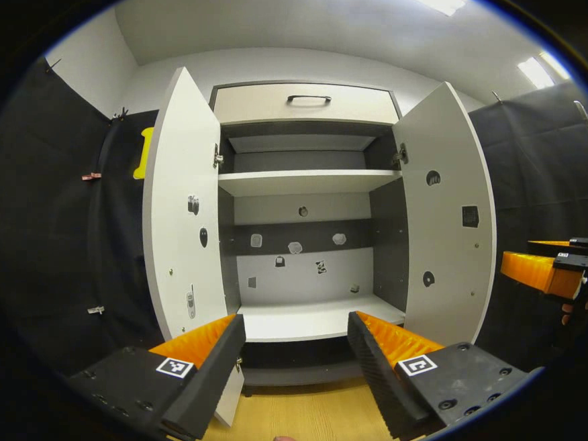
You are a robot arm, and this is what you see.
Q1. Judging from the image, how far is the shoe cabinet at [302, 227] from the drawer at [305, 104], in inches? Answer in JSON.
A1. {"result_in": 18.6}

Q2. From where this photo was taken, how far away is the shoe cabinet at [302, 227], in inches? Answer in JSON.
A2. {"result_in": 30.6}

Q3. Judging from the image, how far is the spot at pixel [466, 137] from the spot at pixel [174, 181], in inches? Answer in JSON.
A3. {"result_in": 17.8}

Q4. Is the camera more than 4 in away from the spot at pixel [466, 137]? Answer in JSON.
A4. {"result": true}

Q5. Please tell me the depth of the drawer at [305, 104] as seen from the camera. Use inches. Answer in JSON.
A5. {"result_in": 19.7}

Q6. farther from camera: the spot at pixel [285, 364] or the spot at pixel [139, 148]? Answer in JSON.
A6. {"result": "spot at pixel [139, 148]"}

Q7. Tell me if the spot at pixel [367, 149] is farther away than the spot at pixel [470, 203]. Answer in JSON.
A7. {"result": true}

